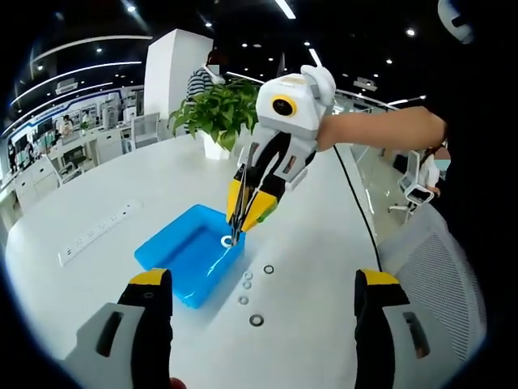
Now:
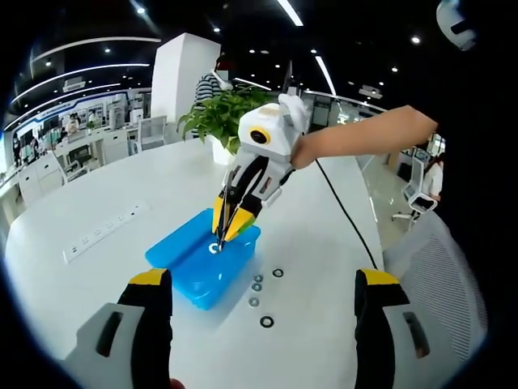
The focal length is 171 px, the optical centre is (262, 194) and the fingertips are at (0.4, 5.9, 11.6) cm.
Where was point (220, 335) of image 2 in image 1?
[211, 334]
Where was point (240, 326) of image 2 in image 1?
[230, 324]
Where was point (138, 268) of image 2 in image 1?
[132, 269]
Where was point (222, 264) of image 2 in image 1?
[211, 261]
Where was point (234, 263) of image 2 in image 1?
[223, 260]
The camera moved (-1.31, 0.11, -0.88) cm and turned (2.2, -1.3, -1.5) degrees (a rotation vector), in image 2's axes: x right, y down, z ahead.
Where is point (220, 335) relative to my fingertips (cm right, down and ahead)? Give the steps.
In image 1: (211, 334)
Lens distortion: too large to triangulate
Estimated depth ≈ 16.1 cm
Right of the camera ≈ -5.5 cm
Down from the camera ≈ 18.3 cm
From the fingertips = (right, down, depth) − fingertips = (-5.5, 18.3, 16.1) − (0.4, 5.9, 11.6) = (-5.9, 12.4, 4.5) cm
Between the fingers? no
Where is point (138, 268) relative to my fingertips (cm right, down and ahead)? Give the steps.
In image 1: (132, 269)
Lens distortion: too large to triangulate
Estimated depth ≈ 22.2 cm
Right of the camera ≈ -21.8 cm
Down from the camera ≈ 13.0 cm
From the fingertips = (right, down, depth) − fingertips = (-21.8, 13.0, 22.2) − (0.4, 5.9, 11.6) = (-22.2, 7.1, 10.6) cm
Between the fingers? no
